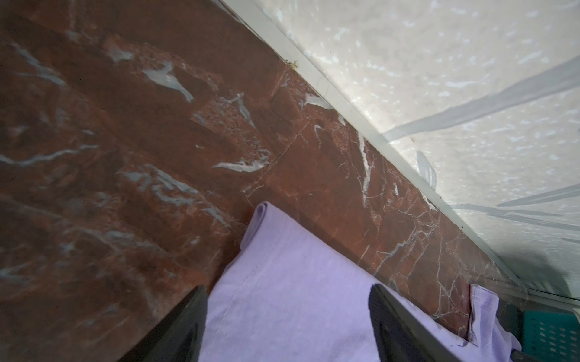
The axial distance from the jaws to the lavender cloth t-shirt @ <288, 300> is 30 millimetres.
